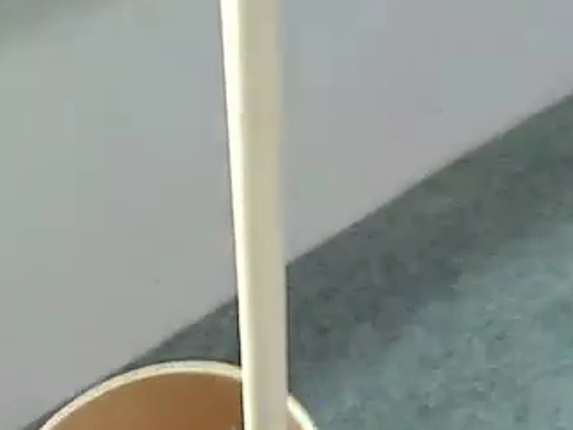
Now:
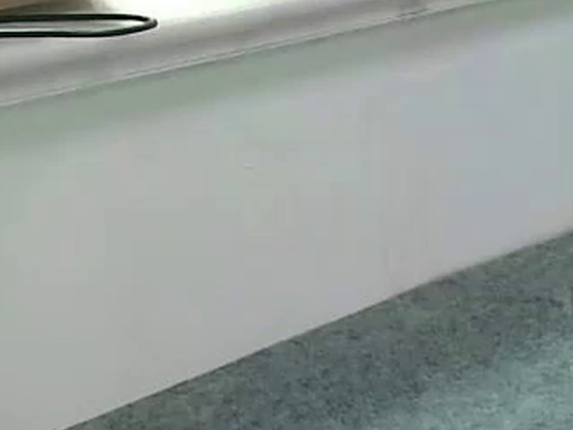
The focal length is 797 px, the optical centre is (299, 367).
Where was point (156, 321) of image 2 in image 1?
[140, 255]
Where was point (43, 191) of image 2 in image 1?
out of view
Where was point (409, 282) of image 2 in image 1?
[420, 169]
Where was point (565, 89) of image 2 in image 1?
out of view
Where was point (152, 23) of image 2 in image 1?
out of view
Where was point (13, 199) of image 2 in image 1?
out of view
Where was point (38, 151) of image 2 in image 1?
out of view
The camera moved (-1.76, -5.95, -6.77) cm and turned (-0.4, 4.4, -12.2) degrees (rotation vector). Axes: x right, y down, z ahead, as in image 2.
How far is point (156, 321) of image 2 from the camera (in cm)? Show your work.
In image 1: (140, 255)
Lens distortion: small
Without the rotation = (140, 255) rotated by (0.4, -4.4, 12.2) degrees = (104, 209)
Parallax in y = 209 − 321 = -112 px
Pixels from centre = 209 − 367 = -158 px
Depth = (focal length × move down − pixels from centre × move ahead) / parallax = (797 × (-5.95) − (-158) × (-6.77)) / (-112) = (-4742.15 − 1069.66) / (-112) = -5811.81 / (-112) = 51.9 cm
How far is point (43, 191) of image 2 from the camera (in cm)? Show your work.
In image 1: out of view, so can't triangulate
Depth by eye ≈ 42.9 cm
